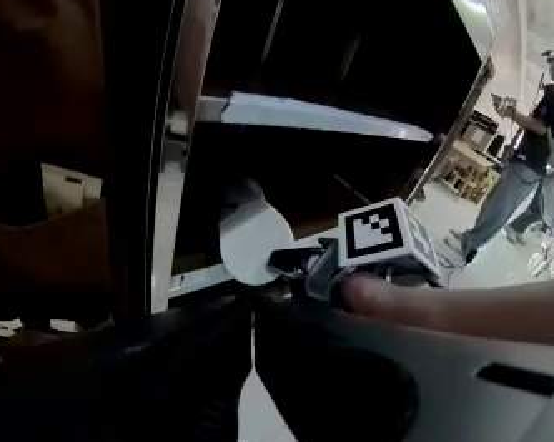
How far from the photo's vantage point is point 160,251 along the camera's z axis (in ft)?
0.87

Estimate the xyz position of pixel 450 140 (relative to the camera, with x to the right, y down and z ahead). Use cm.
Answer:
(52.4, -22.4, 66.0)

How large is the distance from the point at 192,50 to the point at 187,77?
0.065ft

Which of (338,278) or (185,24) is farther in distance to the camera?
(338,278)

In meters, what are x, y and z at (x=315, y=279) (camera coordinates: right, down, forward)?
(0.042, 0.065, 0.278)

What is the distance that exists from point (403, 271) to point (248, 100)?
0.23 meters

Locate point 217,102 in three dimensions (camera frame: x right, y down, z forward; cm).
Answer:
(-5.4, -10.9, 21.0)

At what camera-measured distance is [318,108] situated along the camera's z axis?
312mm

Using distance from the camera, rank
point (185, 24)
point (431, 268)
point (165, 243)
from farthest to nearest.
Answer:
point (165, 243) > point (431, 268) > point (185, 24)

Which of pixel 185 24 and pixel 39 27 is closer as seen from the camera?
pixel 39 27

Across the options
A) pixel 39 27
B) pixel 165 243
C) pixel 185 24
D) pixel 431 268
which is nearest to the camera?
pixel 39 27

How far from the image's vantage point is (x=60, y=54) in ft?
0.30

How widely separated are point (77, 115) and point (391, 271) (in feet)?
0.95

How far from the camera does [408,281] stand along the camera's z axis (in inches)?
9.43

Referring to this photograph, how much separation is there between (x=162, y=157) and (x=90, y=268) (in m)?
0.17

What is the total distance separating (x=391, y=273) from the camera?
0.767 feet

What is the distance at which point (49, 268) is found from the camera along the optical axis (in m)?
0.20

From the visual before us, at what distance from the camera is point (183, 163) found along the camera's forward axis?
20.4 cm

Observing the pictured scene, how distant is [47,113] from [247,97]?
181mm

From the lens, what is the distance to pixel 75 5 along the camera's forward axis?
2.96 inches

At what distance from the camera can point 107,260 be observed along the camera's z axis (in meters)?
0.25

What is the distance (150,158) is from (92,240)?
0.11 metres

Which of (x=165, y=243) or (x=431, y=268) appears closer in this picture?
(x=431, y=268)
